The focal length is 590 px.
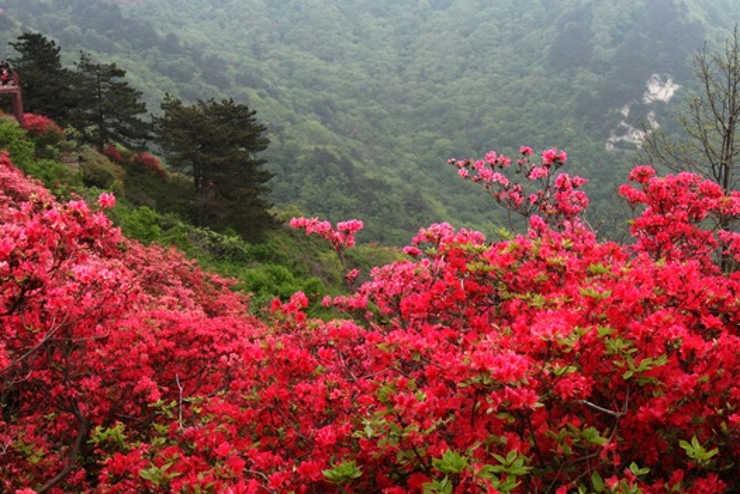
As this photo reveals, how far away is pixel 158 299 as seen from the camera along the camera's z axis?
864 cm

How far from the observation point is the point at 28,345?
5.20m

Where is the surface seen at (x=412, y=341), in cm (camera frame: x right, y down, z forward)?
(28, 58, 376)

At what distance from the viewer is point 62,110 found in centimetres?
2294

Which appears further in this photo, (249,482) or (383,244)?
(383,244)

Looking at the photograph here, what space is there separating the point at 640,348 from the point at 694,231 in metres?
3.20

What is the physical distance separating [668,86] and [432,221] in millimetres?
37328

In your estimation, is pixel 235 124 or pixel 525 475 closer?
pixel 525 475

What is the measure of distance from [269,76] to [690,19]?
51498 millimetres

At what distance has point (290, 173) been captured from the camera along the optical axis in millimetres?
44630

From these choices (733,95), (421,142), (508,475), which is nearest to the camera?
(508,475)

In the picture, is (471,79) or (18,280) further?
(471,79)

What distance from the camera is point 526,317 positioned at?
391 cm

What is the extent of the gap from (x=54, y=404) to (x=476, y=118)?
59.6 meters

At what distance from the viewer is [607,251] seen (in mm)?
4652

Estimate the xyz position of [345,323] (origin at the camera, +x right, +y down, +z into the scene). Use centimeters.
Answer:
(-17, 55, 450)

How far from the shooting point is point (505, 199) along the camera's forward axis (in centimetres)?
830

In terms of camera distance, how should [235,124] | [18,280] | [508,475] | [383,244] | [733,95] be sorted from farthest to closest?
[383,244] → [235,124] → [733,95] → [18,280] → [508,475]

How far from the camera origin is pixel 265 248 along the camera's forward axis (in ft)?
63.3

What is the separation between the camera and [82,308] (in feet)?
15.6

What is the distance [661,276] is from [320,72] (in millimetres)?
70365

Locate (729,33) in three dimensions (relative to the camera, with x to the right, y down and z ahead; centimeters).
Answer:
(4382, -2602, 6688)

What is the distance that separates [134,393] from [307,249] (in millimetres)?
16658
